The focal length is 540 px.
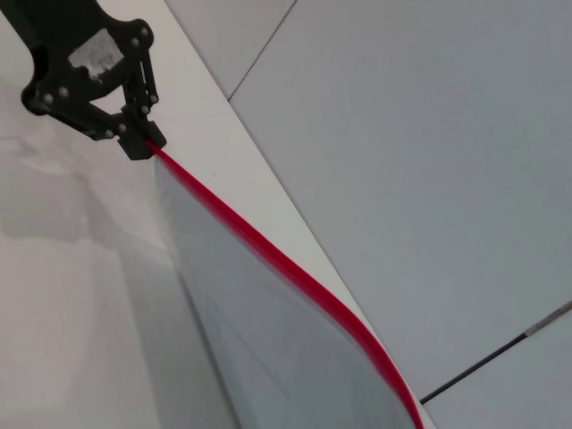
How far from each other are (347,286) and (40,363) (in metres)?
0.305

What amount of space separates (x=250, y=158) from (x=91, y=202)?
0.727 feet

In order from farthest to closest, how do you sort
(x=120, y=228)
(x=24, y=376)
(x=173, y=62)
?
(x=173, y=62), (x=120, y=228), (x=24, y=376)

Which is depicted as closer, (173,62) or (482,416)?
(482,416)

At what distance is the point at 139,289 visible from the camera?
0.381 metres

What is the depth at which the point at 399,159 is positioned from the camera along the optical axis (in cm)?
49.2

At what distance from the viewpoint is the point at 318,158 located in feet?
1.834

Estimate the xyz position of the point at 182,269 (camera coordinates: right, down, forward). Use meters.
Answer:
(-0.083, 0.041, 0.413)

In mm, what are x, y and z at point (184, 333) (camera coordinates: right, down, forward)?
(-75, 83, 379)

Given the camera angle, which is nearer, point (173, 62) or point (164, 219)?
point (164, 219)

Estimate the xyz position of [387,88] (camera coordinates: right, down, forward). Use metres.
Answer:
(0.087, -0.116, 0.495)

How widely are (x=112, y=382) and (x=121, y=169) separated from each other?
0.623ft

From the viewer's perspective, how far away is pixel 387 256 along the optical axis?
1.658ft

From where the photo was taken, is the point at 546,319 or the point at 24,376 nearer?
the point at 24,376

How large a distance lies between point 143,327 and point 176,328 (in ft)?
0.080

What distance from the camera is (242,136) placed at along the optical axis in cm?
61.6

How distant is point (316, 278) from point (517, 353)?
7.34 inches

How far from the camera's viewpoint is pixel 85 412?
11.94 inches

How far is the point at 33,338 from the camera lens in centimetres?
31.3

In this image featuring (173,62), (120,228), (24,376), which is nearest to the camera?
(24,376)

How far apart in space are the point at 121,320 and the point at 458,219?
27.8 cm

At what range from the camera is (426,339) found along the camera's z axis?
0.480m

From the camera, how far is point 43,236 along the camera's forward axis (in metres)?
0.362
